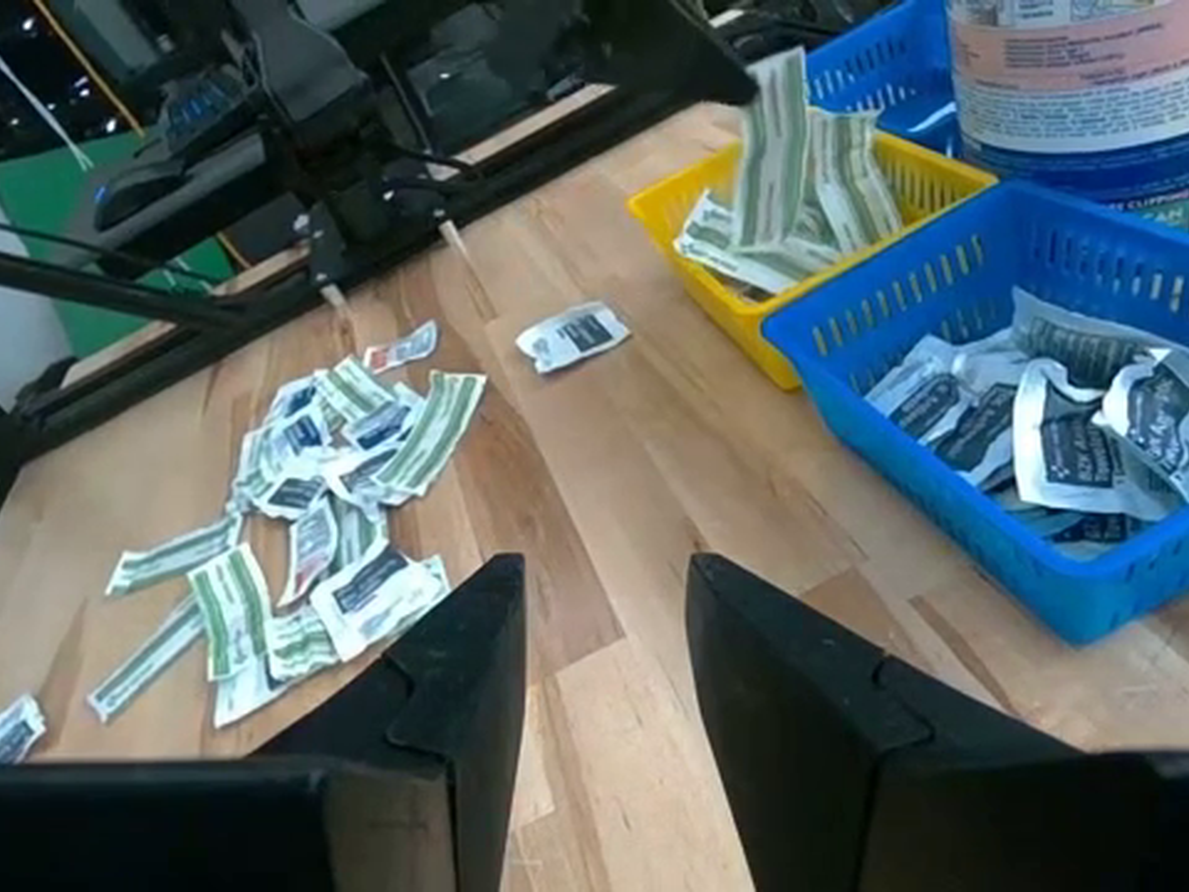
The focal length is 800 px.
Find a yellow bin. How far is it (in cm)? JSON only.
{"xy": [935, 182], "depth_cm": 33.9}
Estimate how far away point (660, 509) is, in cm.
33.4
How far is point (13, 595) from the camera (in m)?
0.510
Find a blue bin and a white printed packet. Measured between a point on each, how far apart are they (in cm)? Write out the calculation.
Blue bin: at (1101, 261), depth ~ 27.1 cm
White printed packet: at (583, 333), depth ~ 45.9 cm
Difference across the image ~ 16.7 cm
Depth difference = 45.9 - 27.1 = 18.8 cm
Distance = sqrt(difference across the image**2 + depth difference**2) = sqrt(16.7**2 + 18.8**2) = 25.1 cm
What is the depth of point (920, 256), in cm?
30.4
